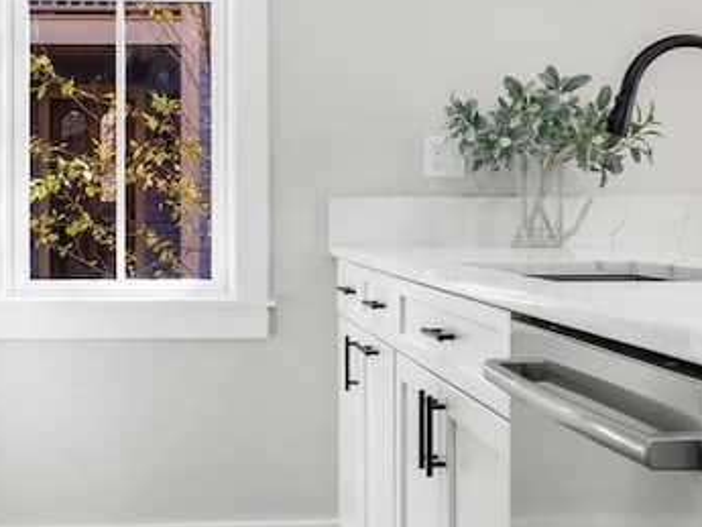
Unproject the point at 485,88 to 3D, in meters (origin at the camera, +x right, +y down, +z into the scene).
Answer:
(0.38, -0.49, 3.14)

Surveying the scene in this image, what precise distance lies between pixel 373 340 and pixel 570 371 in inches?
51.0

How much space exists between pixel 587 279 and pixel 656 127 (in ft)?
3.79

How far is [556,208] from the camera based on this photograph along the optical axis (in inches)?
122

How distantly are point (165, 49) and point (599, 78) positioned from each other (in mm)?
1232

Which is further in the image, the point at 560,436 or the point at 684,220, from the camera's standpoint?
the point at 684,220

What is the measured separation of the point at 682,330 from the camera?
3.18 ft

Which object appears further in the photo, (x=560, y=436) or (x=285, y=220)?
(x=285, y=220)

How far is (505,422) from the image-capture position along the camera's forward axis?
1.57 m

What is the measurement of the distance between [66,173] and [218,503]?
1.01 meters

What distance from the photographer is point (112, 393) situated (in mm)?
3006

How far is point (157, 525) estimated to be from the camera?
3039 mm

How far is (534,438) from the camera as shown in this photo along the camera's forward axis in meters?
1.40

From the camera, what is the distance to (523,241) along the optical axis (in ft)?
9.44

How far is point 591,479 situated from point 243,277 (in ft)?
6.31

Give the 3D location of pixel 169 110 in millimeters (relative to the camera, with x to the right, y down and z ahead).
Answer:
(-515, -434, 3101)

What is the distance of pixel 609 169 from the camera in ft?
9.54

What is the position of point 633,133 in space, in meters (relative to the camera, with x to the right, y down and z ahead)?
(0.73, -0.34, 2.93)

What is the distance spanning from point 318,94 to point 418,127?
29cm

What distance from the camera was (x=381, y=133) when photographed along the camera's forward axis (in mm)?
3095

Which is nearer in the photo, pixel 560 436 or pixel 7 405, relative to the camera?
pixel 560 436
